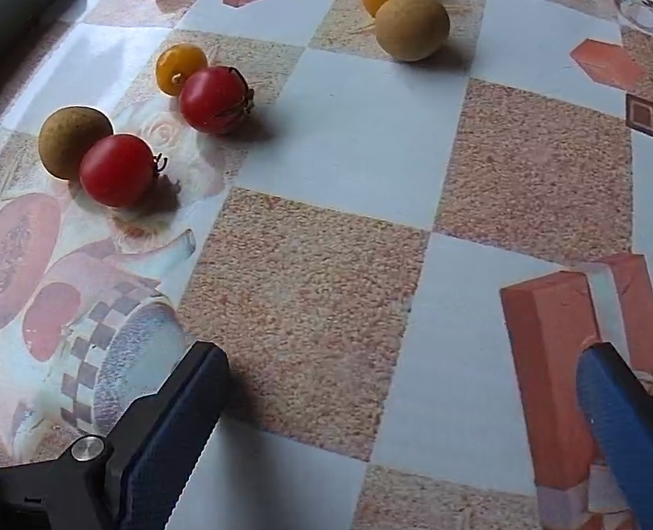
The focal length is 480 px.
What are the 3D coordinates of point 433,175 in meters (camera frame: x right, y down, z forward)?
(0.033, -0.028, 0.144)

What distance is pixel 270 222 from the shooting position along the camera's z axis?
14.3 centimetres

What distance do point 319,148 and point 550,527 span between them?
0.132 m

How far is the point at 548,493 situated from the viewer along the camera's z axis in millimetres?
104

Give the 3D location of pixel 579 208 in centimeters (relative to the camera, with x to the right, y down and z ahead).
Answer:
(7.9, -1.7, 13.5)

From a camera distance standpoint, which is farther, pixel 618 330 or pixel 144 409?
pixel 618 330

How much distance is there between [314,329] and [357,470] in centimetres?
3.9

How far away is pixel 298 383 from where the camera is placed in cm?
12.3

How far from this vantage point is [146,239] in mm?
144

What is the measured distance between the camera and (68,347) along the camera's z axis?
5.20 inches

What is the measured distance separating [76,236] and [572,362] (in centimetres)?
15.9

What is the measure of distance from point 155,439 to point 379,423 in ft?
0.189

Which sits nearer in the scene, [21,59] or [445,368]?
[445,368]

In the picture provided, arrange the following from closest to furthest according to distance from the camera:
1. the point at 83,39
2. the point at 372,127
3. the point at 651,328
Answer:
the point at 651,328
the point at 372,127
the point at 83,39

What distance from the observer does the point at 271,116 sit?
0.521 feet

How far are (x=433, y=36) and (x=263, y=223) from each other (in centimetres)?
8.6

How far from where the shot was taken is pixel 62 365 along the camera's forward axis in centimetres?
13.0

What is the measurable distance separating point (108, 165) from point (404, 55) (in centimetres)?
10.6

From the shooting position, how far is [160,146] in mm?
158

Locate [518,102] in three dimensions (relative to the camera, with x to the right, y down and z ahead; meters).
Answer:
(0.068, -0.058, 0.153)

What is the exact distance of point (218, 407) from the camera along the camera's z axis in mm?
114

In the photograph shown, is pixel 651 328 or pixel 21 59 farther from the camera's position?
pixel 21 59

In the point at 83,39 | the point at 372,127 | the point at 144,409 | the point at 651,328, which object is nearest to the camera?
the point at 144,409
